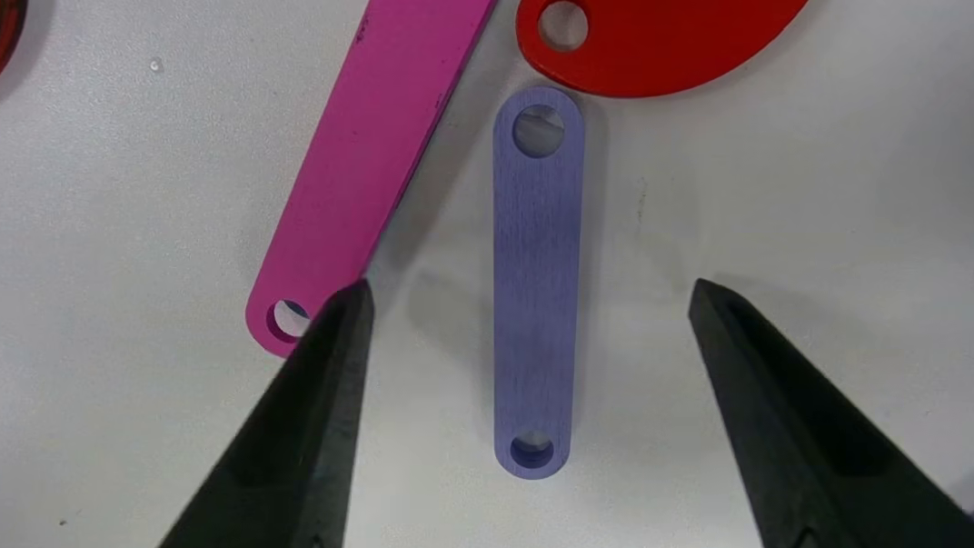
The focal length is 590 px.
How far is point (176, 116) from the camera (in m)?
0.124
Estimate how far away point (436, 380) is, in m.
0.141
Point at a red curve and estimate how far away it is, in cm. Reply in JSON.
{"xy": [661, 35], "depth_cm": 10.7}
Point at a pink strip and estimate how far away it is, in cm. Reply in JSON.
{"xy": [362, 164], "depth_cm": 11.7}
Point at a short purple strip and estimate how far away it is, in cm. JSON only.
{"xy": [533, 282], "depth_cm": 12.7}
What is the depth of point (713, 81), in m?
0.115
